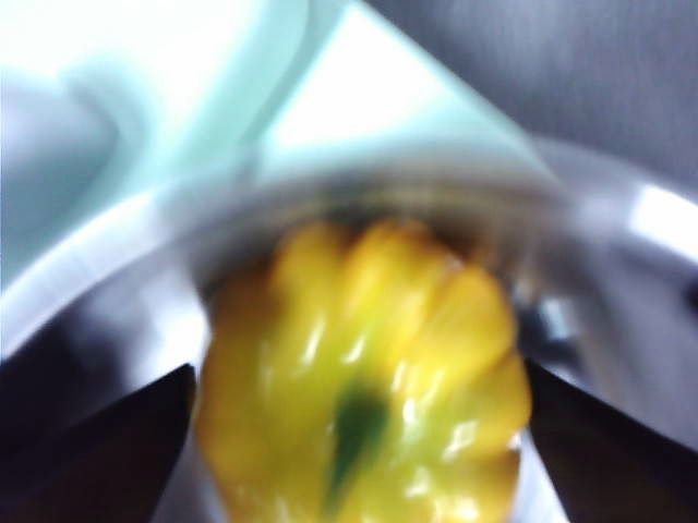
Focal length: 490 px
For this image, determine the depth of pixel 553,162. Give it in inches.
7.6

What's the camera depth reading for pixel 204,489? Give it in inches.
5.3

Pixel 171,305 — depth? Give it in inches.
5.0

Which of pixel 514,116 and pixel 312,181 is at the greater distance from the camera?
pixel 514,116

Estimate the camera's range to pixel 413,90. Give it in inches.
4.8

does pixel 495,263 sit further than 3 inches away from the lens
Yes.

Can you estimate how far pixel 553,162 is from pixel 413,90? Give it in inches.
3.7

